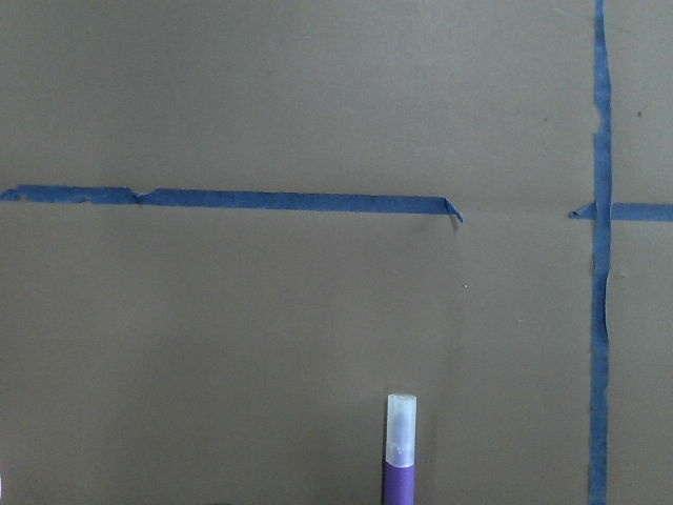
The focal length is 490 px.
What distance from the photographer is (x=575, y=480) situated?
0.891ft

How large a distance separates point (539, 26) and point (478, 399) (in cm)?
21.8

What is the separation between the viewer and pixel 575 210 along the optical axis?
0.914ft

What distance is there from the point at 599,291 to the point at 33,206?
1.078 feet

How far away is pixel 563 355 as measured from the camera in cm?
27.5

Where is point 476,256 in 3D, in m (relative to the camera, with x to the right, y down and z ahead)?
(0.079, 0.003, 0.278)

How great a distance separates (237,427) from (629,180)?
0.868 ft

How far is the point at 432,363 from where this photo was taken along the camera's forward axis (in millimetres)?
275

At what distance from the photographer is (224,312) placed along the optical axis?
0.277 meters

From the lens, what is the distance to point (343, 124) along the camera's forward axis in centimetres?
28.1

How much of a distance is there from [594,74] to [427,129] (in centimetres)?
10.3

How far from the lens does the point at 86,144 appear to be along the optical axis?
281mm

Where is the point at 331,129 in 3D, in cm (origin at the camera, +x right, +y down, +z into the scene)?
(-0.3, -7.0, 28.1)

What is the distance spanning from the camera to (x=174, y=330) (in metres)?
0.276

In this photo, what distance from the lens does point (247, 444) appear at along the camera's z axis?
27.3cm

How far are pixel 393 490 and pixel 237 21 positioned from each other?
0.278 m

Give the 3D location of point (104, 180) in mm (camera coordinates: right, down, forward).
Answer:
(-134, -41, 280)

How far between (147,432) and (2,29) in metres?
0.250
